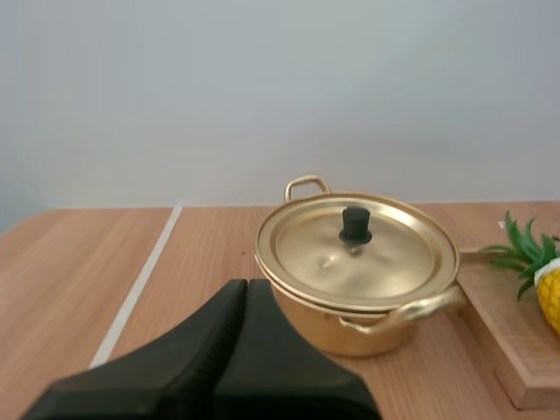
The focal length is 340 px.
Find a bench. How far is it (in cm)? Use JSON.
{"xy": [61, 263], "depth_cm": 38.8}
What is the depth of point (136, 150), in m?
0.462
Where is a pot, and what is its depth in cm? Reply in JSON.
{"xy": [346, 331], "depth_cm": 24.6}
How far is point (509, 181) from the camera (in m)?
0.491
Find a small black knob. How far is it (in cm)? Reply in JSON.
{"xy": [354, 224], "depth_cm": 27.5}
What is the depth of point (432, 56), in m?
0.406
